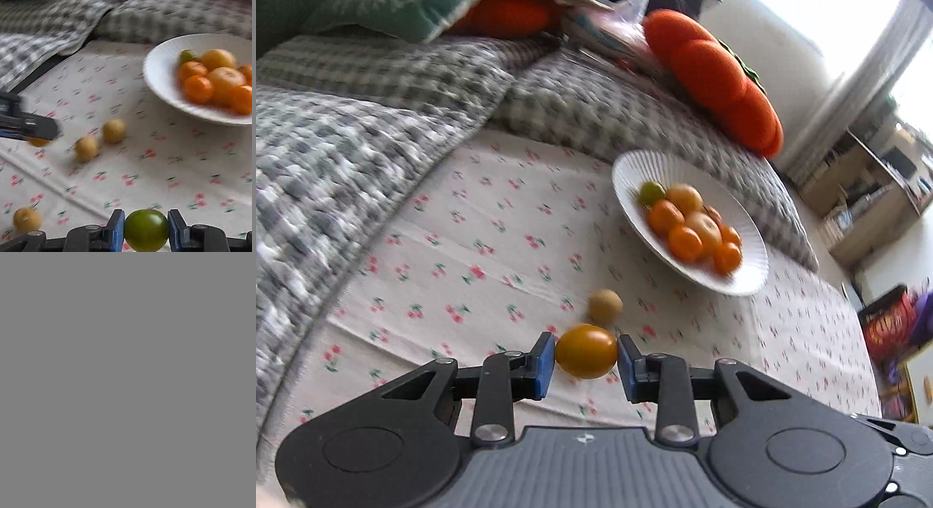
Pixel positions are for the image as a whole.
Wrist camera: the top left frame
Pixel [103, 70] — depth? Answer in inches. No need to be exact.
About 16 in.
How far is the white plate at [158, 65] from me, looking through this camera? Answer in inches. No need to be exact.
The depth is 14 in.
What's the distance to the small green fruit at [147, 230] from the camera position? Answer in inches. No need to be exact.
It's about 5 in away.
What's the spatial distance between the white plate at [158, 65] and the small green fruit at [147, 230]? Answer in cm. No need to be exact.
I'd say 26 cm.
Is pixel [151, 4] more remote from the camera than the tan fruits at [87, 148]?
yes
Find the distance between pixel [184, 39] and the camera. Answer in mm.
It's about 382 mm away.
